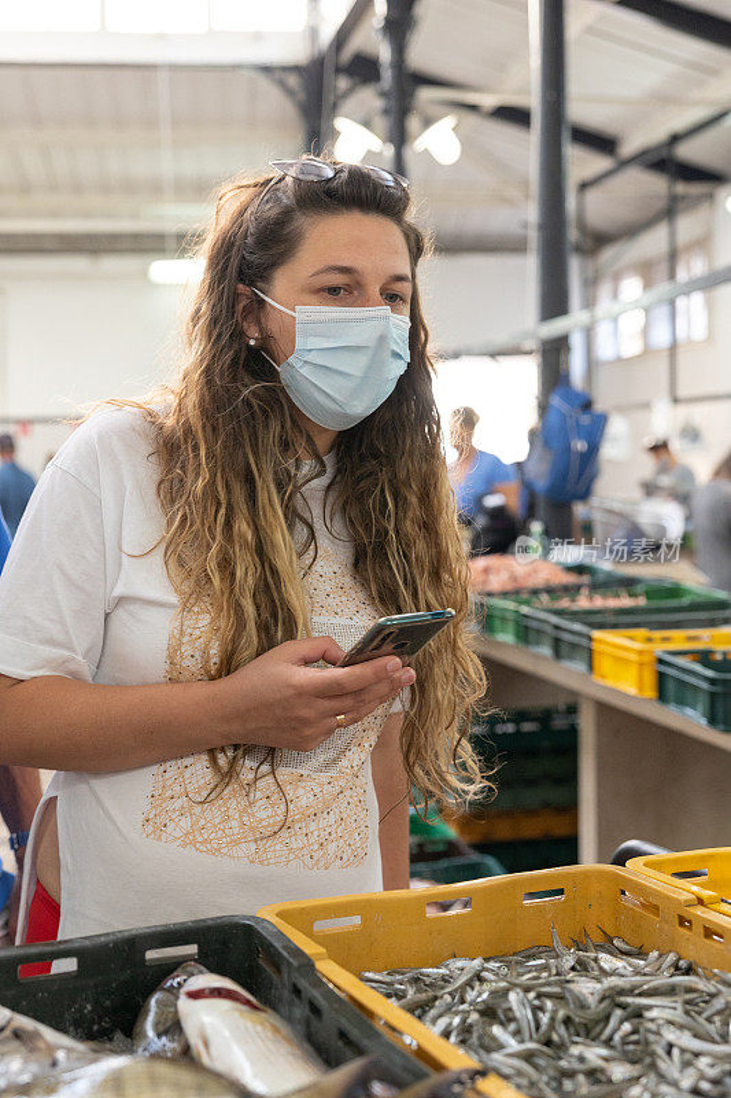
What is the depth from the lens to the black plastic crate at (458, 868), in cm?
358.1
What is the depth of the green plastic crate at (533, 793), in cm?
444.1
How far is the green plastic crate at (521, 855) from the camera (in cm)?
439.5
